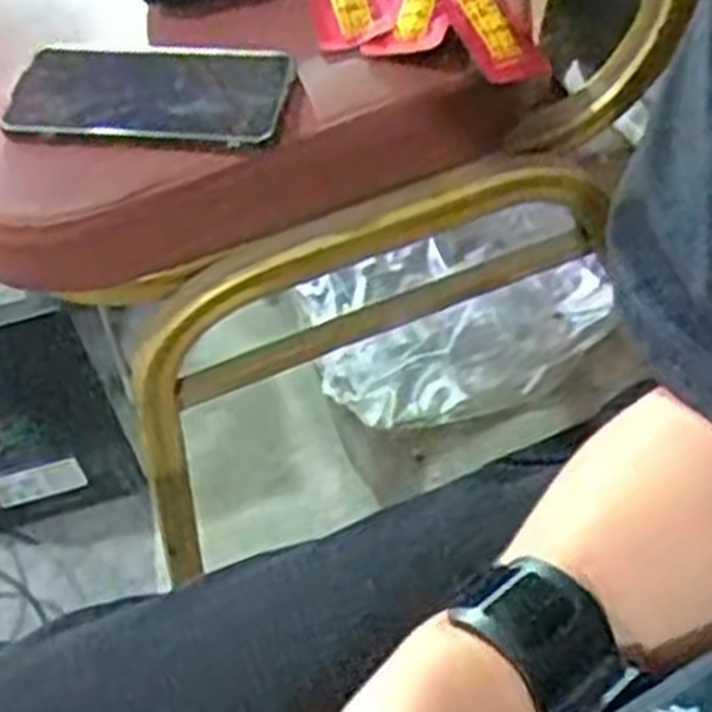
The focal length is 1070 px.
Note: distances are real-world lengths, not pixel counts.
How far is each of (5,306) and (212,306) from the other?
0.808 feet

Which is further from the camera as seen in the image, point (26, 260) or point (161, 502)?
point (161, 502)

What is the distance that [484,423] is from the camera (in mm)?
992

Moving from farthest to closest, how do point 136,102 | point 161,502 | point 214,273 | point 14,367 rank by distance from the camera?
1. point 14,367
2. point 161,502
3. point 214,273
4. point 136,102

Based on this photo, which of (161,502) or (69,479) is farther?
(69,479)

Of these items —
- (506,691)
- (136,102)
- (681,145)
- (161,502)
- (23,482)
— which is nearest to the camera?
(506,691)

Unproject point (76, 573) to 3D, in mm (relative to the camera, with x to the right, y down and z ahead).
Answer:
(-254, 199, 973)

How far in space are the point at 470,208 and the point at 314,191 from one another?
10.0cm

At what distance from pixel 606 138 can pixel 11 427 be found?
1.748ft

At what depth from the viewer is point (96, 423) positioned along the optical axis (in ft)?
3.019

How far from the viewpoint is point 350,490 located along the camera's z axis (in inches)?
40.20

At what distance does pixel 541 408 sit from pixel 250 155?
1.706 feet

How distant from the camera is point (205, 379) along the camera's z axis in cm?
65.1

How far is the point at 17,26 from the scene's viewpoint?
0.683m

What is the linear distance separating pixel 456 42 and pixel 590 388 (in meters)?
0.487

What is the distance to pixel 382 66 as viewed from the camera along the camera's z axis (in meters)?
0.554

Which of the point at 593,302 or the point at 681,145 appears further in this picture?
the point at 593,302

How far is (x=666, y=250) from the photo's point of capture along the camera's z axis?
38.1cm

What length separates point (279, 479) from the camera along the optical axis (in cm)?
103.5

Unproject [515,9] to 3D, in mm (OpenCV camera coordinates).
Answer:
(85, -184, 569)

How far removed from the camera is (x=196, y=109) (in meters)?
0.539

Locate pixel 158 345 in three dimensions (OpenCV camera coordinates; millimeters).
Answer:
(-110, -6, 596)

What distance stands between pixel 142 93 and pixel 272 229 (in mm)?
100
